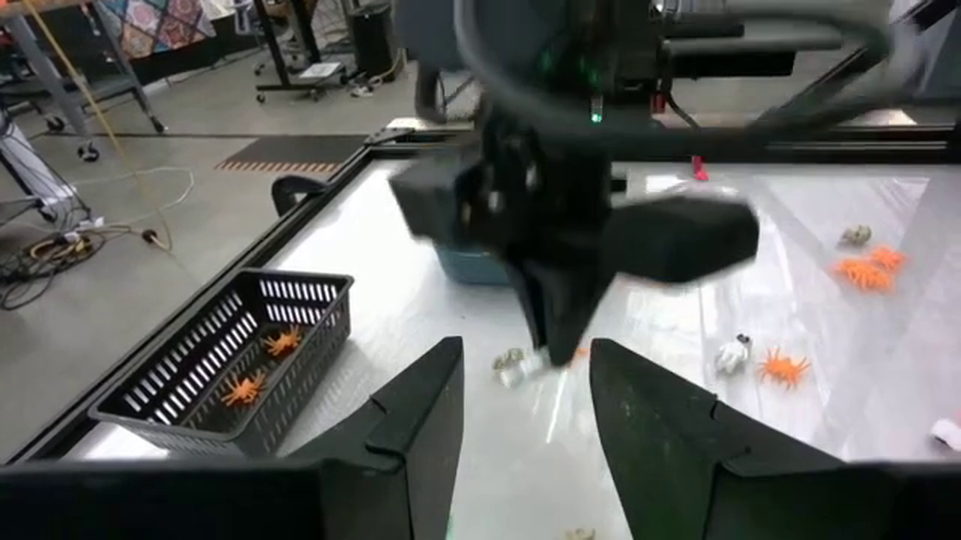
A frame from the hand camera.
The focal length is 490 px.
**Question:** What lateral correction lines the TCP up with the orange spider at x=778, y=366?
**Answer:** right 0.191 metres

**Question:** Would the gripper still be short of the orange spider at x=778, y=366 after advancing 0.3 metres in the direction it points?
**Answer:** no

